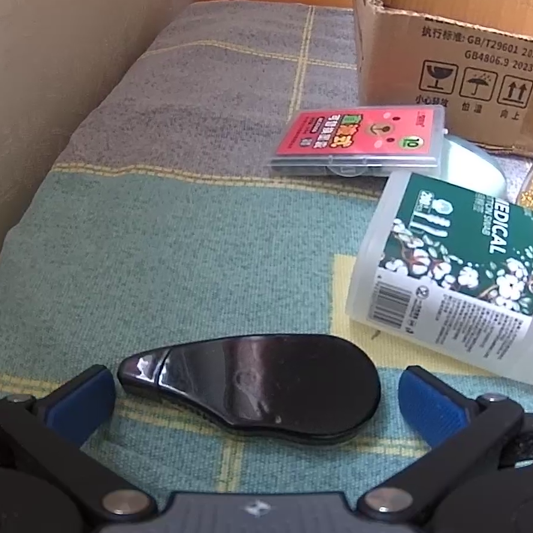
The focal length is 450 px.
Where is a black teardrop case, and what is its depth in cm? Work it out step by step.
Location: (256, 390)
Edges: (249, 334), (249, 436)
Size in the image = 436 - 334 = 102 px
Physical size ≈ 3.3 cm
Distance from the camera = focal length * physical size / size in the image = 450 * 3.3 / 102 = 14.6 cm
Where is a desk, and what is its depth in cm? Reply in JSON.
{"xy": [166, 246], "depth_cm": 19.5}
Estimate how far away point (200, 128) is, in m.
0.251
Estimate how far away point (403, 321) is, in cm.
14.6
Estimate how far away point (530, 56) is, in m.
0.188
